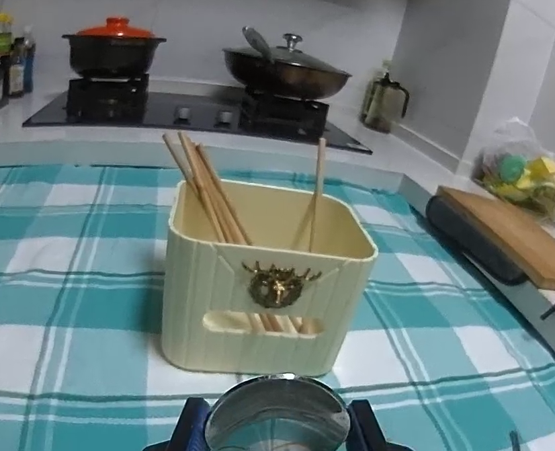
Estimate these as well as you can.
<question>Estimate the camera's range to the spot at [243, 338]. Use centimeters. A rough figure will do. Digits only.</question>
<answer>32</answer>
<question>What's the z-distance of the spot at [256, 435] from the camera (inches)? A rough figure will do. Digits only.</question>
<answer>4</answer>
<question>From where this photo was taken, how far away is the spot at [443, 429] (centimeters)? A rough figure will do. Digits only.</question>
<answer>32</answer>
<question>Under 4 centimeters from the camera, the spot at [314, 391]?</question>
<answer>No.</answer>
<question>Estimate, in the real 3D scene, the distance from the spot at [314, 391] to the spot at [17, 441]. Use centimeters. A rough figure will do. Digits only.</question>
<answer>25</answer>
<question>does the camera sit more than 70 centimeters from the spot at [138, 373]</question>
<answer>No.</answer>
